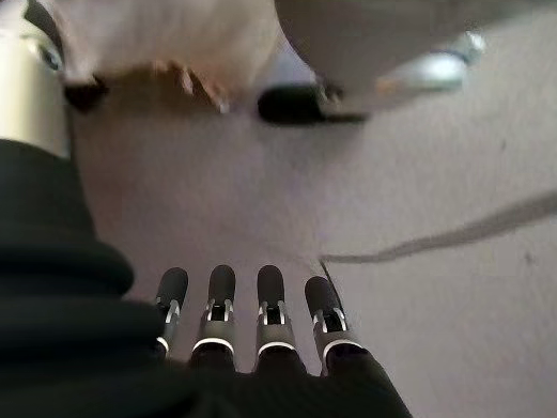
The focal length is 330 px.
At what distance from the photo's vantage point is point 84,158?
56.5cm

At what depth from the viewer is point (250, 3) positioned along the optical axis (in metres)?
0.34

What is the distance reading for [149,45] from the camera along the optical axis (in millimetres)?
269

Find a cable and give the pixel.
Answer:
(474, 230)

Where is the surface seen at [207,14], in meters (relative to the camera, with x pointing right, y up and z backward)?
(-0.063, 0.172, -0.292)

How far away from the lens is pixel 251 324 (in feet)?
2.24

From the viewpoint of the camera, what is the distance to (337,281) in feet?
2.09

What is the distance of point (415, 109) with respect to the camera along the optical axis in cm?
54.4

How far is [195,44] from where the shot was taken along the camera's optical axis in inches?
12.41

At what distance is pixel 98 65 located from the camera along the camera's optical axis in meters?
0.25
